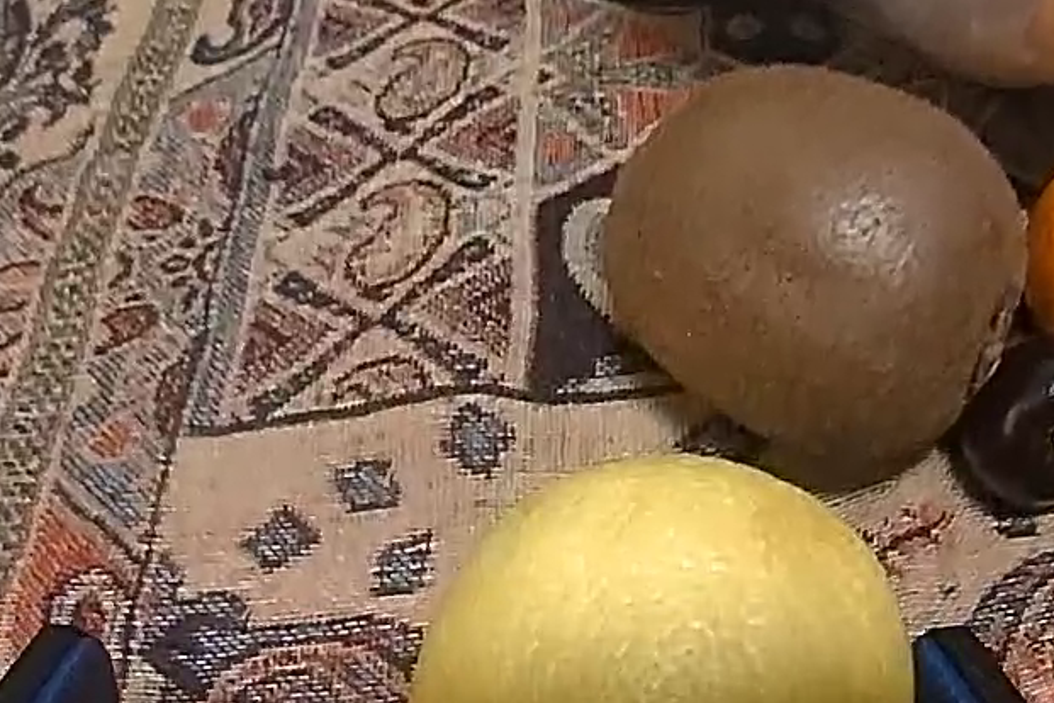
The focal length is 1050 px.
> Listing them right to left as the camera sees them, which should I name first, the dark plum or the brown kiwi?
the dark plum
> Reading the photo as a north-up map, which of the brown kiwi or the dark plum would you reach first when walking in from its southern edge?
the dark plum
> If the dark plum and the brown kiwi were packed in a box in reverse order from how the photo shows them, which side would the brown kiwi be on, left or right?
right
